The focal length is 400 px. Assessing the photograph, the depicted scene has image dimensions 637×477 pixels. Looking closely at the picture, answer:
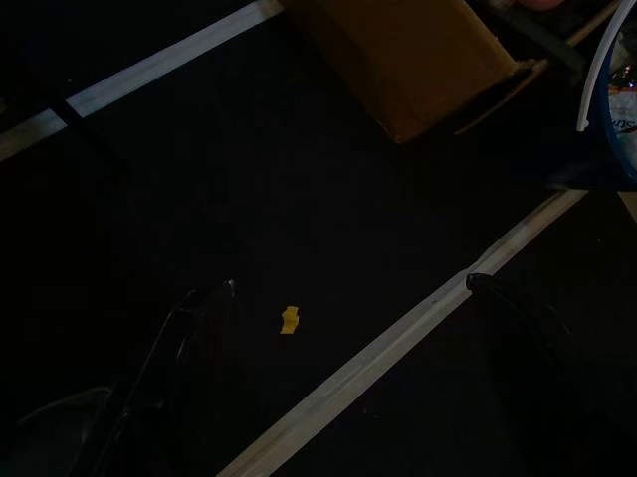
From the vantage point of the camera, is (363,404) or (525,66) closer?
(525,66)

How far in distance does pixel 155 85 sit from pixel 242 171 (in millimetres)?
164

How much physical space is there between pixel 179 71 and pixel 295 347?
0.414 meters

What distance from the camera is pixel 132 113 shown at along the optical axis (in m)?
0.535

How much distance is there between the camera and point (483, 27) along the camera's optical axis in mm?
366

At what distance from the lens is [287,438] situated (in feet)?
1.758

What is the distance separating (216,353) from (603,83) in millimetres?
505

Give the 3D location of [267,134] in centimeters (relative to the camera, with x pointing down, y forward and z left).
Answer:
(-14.2, 57.6, 7.3)

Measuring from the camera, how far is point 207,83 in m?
0.565

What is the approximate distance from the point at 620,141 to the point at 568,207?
24.9cm

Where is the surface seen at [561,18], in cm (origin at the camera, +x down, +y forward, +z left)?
(-22.2, 41.3, -25.0)

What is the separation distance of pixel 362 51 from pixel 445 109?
13.5cm

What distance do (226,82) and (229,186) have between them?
5.92 inches

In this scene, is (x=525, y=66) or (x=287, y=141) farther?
(x=287, y=141)

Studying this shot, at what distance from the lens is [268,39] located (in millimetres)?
595

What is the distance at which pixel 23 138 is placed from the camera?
49.9 cm

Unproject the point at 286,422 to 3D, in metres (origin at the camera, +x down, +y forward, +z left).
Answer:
(0.253, 0.538, 0.043)

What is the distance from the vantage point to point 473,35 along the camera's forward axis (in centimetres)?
37.4

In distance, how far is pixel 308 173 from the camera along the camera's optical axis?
58.4 centimetres

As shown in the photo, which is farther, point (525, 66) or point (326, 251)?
point (326, 251)

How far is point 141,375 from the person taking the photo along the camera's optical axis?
0.226 ft
